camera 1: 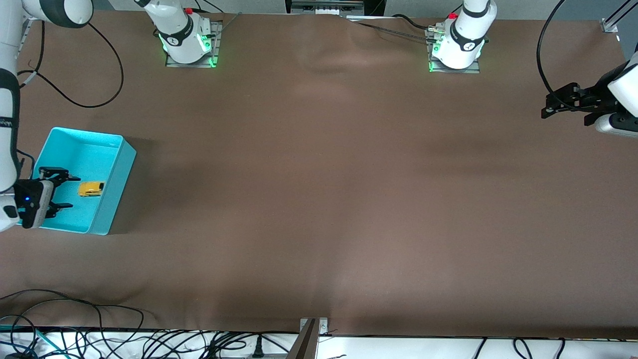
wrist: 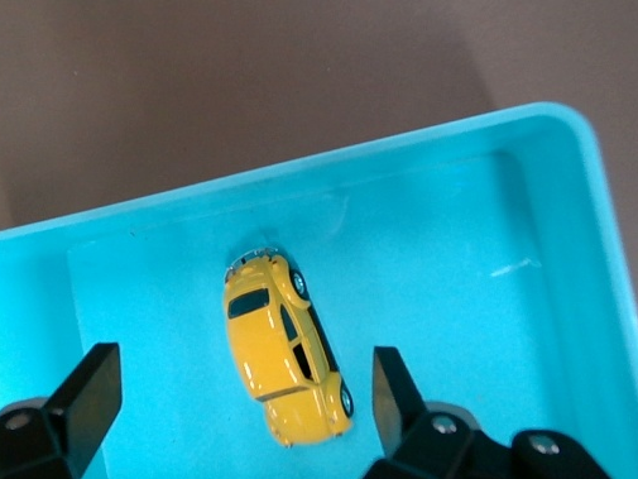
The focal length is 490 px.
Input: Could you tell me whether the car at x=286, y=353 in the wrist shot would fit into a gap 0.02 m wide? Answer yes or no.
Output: no
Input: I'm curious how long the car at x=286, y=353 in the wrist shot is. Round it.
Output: Best guess, 0.11 m.
